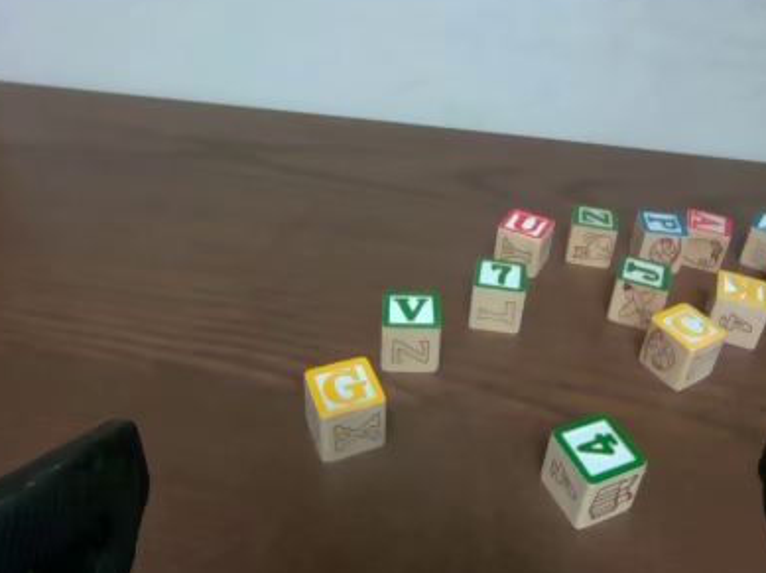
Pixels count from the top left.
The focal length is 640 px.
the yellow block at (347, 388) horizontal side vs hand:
Left.
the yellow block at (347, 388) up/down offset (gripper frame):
Down by 0.118 m.
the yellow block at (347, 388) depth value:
0.287 m.
